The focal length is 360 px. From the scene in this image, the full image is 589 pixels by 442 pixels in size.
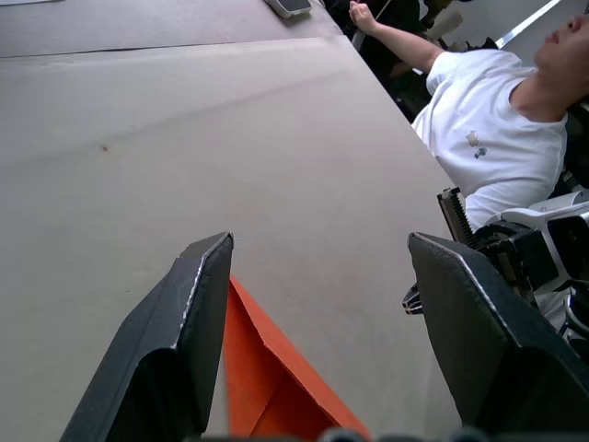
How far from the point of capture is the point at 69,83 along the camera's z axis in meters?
0.193

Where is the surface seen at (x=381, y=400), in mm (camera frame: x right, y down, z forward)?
(58, 121, 243)

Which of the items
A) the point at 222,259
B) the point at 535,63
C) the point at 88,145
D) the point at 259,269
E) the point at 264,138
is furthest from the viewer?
the point at 535,63

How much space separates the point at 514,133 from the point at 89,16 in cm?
84.9

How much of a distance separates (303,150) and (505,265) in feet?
0.610

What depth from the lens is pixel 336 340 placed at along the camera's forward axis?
0.241 metres

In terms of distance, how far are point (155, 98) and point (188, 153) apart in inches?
1.65

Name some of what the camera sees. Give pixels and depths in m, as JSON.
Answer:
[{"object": "white shirt", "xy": [492, 121], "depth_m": 0.821}]

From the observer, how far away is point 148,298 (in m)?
0.068

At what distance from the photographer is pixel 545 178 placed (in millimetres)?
775

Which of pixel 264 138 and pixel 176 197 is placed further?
pixel 264 138

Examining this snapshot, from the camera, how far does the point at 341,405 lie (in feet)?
0.701

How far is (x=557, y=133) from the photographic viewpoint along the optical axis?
0.784 meters

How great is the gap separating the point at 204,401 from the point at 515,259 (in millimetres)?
234

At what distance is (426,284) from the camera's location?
91mm

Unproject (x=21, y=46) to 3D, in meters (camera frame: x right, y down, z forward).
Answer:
(-0.141, -0.090, 0.186)

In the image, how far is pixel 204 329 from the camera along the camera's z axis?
0.229 ft

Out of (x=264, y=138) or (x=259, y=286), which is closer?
(x=259, y=286)
